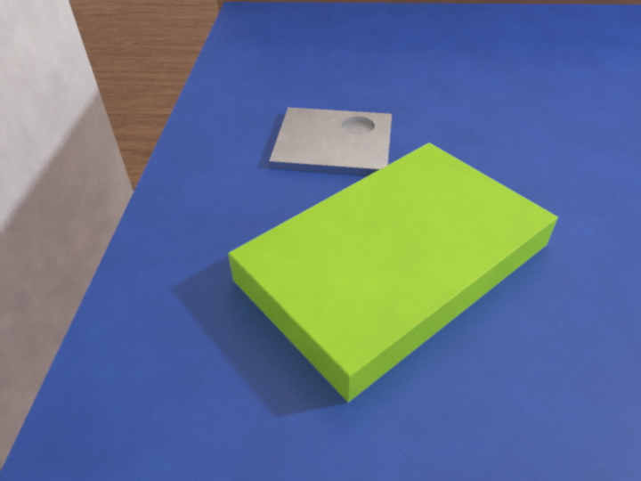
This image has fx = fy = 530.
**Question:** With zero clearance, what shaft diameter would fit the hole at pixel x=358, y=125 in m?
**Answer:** 0.04

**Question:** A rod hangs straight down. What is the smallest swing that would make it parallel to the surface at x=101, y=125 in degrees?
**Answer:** 0

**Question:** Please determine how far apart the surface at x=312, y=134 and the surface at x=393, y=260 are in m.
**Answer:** 0.21

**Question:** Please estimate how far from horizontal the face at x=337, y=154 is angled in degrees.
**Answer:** 0

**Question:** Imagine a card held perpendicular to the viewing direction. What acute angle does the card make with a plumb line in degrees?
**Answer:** 45

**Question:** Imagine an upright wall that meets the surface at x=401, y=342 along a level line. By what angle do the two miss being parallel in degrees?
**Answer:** 1

